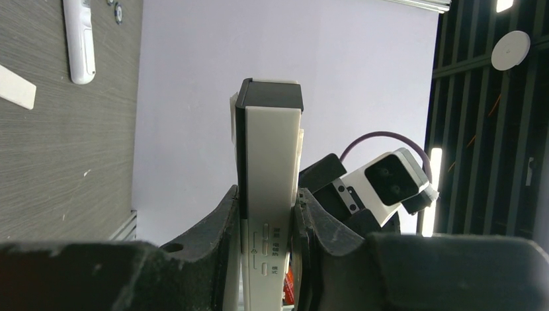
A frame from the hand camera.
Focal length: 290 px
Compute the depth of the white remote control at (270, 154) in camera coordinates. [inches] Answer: 4.0 inches.
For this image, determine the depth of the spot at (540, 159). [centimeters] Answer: 178.2 centimeters.
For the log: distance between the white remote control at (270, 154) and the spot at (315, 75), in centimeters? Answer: 82.6 centimeters.
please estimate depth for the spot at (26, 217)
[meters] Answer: 0.325 meters.
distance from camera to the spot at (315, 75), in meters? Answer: 0.880 meters.
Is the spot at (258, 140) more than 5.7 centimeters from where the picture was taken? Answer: Yes.
